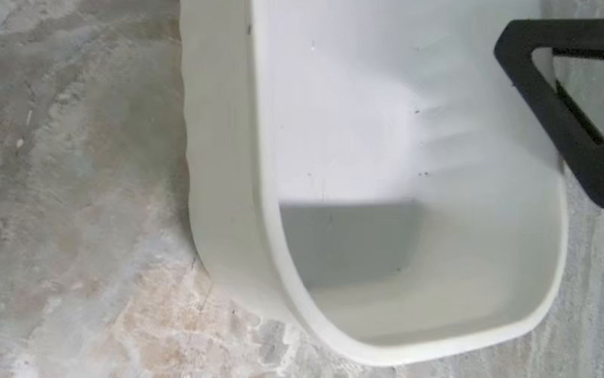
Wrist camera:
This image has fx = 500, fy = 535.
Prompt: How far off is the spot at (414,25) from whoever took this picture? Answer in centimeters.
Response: 28.0 centimeters

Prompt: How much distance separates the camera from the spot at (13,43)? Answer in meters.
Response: 0.155 meters

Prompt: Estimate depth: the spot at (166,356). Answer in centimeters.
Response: 17.8 centimeters

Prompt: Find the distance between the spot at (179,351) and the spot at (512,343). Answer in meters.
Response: 0.228 meters

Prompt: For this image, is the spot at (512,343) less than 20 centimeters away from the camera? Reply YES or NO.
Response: NO

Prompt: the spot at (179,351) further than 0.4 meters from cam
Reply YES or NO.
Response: NO

